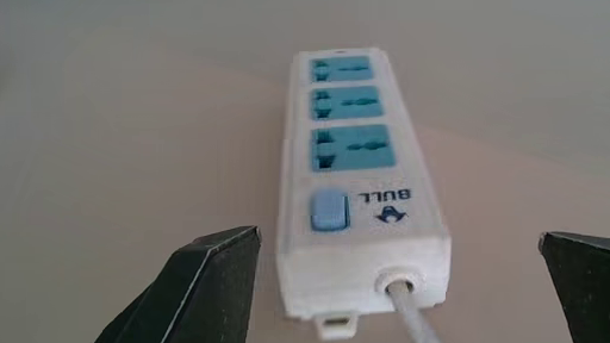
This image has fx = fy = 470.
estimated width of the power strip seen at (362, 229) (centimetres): 5.8
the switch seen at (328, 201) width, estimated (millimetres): 13
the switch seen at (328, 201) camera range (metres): 0.167
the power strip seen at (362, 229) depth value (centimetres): 16.0
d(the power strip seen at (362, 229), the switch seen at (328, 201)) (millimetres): 17
